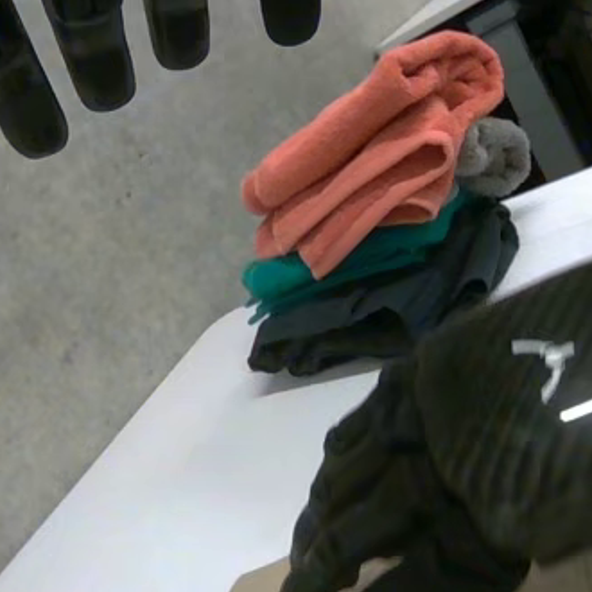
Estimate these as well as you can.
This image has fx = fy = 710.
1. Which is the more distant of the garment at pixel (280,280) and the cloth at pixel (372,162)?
The garment
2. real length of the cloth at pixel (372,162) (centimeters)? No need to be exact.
26 centimeters
